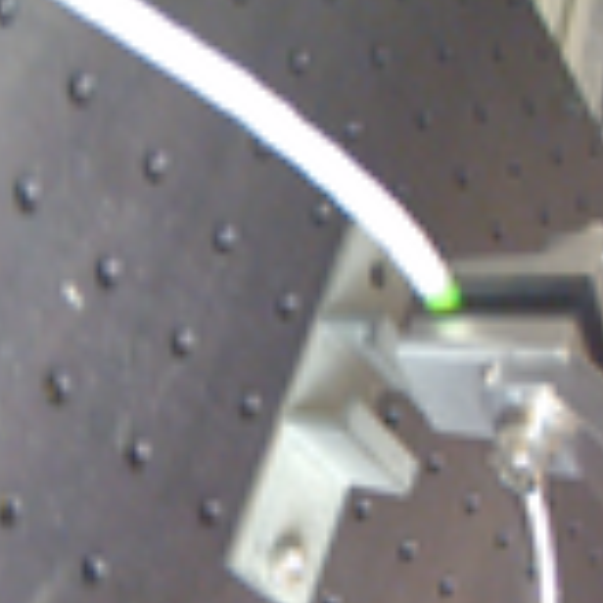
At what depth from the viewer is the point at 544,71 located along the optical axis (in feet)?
0.934

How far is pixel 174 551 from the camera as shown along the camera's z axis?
6.75 inches

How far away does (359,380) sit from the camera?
0.212 meters

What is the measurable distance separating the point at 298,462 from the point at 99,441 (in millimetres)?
58

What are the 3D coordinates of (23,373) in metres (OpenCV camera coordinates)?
(-0.061, 0.012, 0.150)

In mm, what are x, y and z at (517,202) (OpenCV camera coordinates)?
(83, -29, 267)

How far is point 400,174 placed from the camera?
0.742ft

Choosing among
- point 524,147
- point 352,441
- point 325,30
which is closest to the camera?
point 352,441

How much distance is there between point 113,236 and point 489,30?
16.4 centimetres

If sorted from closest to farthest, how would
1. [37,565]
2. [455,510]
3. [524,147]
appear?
[37,565], [455,510], [524,147]

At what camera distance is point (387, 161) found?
0.223 m

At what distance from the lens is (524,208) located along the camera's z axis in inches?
10.62

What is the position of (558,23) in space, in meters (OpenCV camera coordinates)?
(0.123, -0.100, 0.322)

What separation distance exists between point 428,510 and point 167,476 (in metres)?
0.096

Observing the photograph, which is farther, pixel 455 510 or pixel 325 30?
pixel 455 510

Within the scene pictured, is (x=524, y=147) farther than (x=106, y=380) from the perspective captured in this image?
Yes

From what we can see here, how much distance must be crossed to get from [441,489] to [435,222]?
2.63 inches

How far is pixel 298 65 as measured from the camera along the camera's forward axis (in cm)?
20.4

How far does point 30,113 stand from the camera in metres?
0.153

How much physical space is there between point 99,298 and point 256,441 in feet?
0.172

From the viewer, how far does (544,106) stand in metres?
0.283
